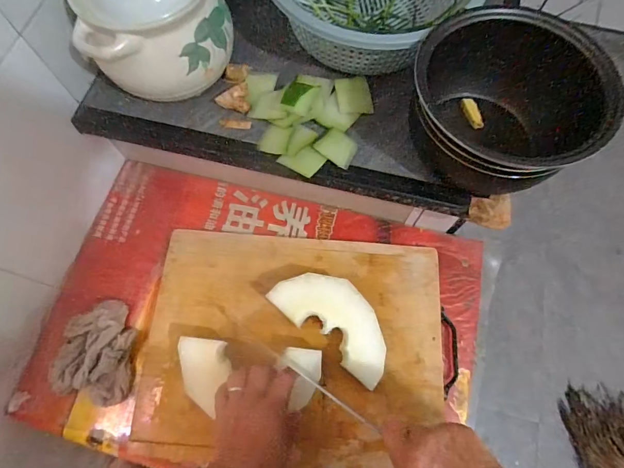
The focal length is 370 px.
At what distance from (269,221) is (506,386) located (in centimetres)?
103.6

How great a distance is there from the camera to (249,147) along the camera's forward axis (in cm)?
48.1

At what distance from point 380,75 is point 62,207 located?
18.74 inches

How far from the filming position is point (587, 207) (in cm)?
135.3

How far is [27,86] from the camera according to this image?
42.9 centimetres

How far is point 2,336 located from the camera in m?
0.472

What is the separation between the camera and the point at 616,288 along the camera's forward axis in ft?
4.217

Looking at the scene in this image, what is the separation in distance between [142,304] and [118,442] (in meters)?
0.180

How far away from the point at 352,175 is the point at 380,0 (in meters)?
0.300

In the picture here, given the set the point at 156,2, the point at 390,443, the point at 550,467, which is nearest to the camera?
the point at 390,443

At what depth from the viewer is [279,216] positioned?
592 mm

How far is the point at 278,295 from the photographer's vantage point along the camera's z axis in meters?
0.489

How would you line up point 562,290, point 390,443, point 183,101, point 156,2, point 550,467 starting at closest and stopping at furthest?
point 390,443, point 156,2, point 183,101, point 550,467, point 562,290

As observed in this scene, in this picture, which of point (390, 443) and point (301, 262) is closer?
point (390, 443)

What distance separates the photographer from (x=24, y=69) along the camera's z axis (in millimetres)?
421

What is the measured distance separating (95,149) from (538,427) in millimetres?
1359

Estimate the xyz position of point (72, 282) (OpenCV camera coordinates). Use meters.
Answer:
(-0.355, 0.072, 0.555)

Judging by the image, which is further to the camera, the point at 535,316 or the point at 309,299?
the point at 535,316

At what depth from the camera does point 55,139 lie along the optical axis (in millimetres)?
487

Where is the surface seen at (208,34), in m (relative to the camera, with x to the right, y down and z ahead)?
(-0.124, -0.238, 0.446)

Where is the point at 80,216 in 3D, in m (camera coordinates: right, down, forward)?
(-0.348, -0.027, 0.560)

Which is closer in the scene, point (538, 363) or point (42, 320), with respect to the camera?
point (42, 320)

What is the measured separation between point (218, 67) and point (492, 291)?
112.6cm
